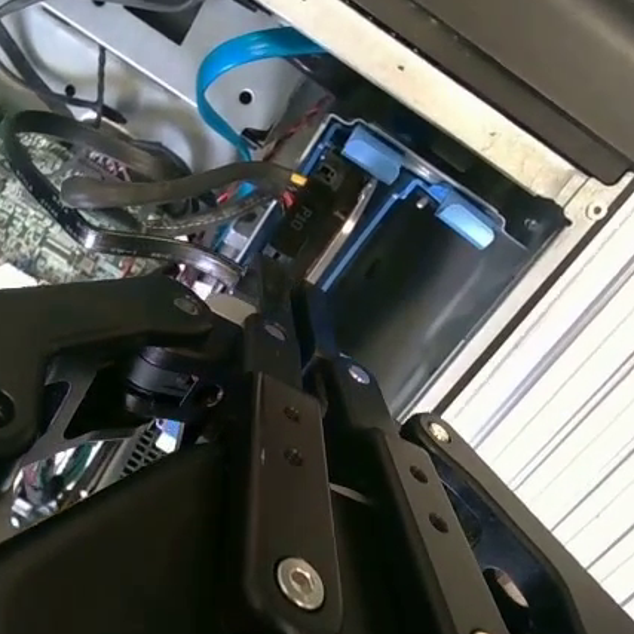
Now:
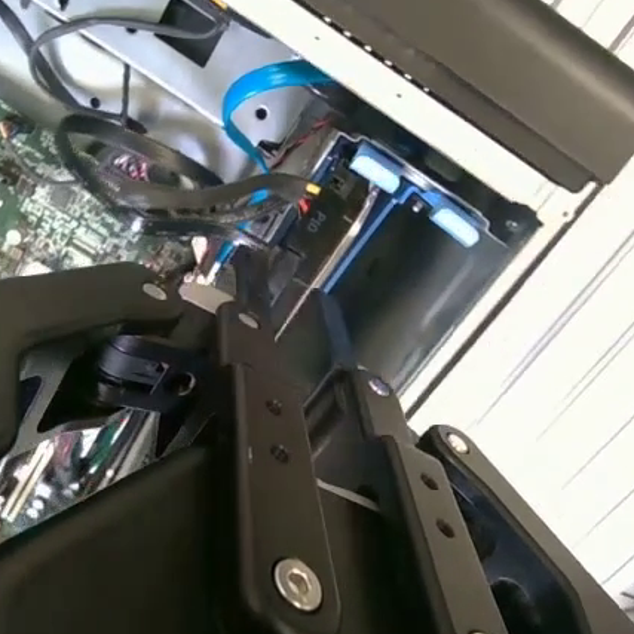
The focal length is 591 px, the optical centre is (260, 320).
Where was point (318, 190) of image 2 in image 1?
[304, 181]
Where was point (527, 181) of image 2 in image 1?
[553, 171]
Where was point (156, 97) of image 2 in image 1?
[136, 84]
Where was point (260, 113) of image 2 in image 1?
[244, 97]
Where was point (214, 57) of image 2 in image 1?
[192, 32]
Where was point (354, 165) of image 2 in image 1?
[346, 151]
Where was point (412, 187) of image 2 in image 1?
[415, 180]
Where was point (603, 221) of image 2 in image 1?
[623, 221]
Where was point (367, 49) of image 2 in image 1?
[363, 12]
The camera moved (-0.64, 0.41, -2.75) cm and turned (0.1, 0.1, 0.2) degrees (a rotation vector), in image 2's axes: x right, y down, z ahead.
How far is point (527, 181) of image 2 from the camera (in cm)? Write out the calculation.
Match in image 1: (553, 171)
Lens distortion: small
With the camera's turn undone = (553, 171) rotated by (-0.1, -0.1, -0.2) degrees = (551, 171)
Parallax in x = 551 - 527 = 24 px
Pixels from centre = 551 - 260 = 291 px
Depth = (focal length * move right - pixels from centre * move ahead) / parallax = (591 * (-0.64) - 291 * (-2.75)) / 24 = (-378.24 - (-800.25)) / 24 = 422.01 / 24 = 17.6 cm
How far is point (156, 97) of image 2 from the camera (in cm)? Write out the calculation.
Match in image 1: (136, 84)
Lens distortion: small
With the camera's turn undone = (136, 84) rotated by (-0.1, -0.1, -0.2) degrees = (134, 86)
Parallax in x = 134 - 156 = -22 px
Pixels from centre = 134 - 260 = -126 px
Depth = (focal length * move right - pixels from centre * move ahead) / parallax = (591 * (-0.64) - (-126) * (-2.75)) / (-22) = (-378.24 - 346.5) / (-22) = -724.74 / (-22) = 32.9 cm
